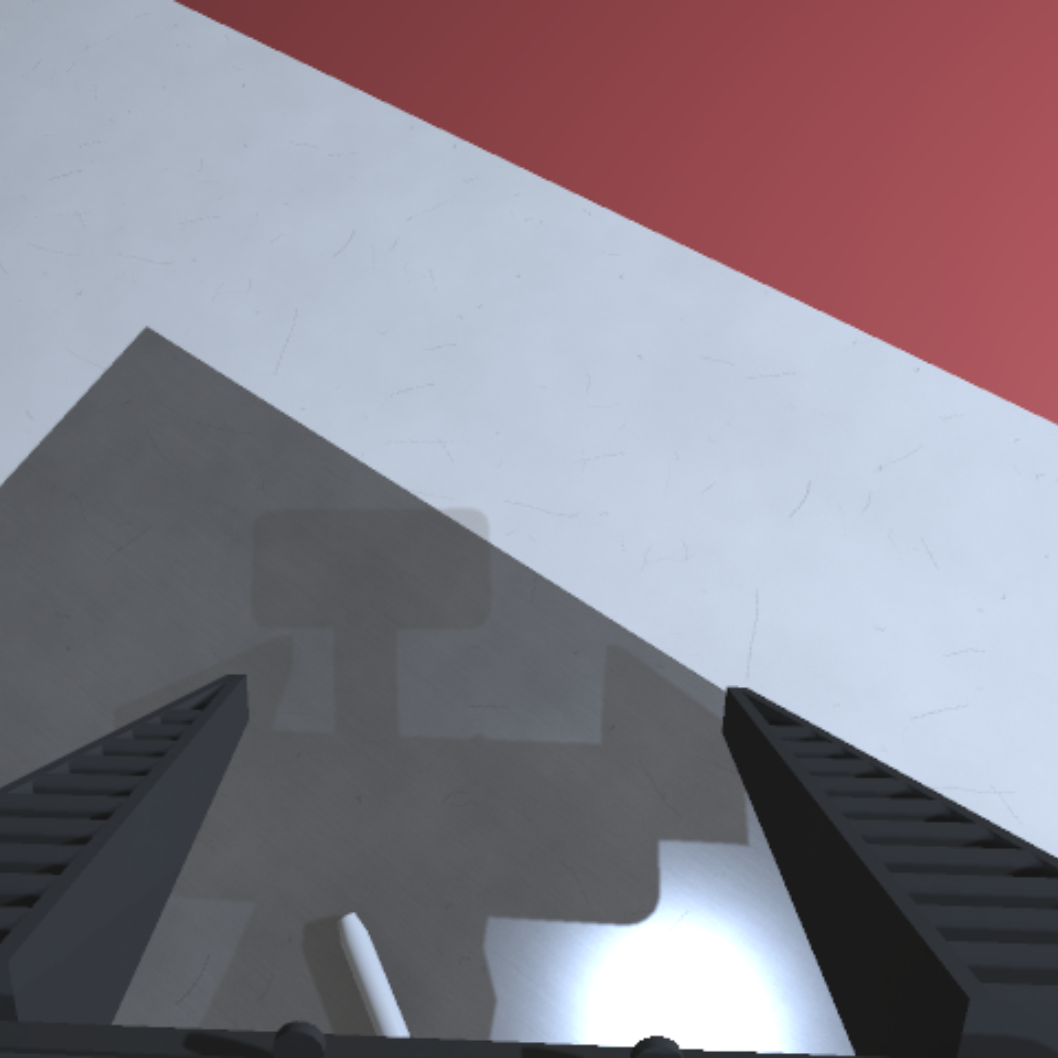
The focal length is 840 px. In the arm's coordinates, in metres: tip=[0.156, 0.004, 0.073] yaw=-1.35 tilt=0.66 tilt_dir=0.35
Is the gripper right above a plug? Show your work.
Plug: pixel (371, 977)
Where the gripper would land if lowered straight down: (520, 768)
Error right in the picture ≈ -0.046 m
Error up in the picture ≈ -0.065 m
Picture right, in the arm's axes = (cos(yaw), sin(yaw)) = (cos(-1.35), sin(-1.35)) = (0.219, -0.976)
Picture up, in the arm's axes = (-sin(yaw), cos(yaw)) = (0.976, 0.219)
Move = error right × picture right + error up × picture up = -0.046 × (0.219, -0.976) + (-0.065) × (0.976, 0.219) = (-0.074, 0.031) m
Goal = tip + move = (0.156, 0.004) + (-0.074, 0.031) = (0.082, 0.035) m
Distance to move = √((-0.074)² + 0.031²) = 0.080 m
Lined up (within 0.02 m)? 0.080 ≥ 0.02, so no
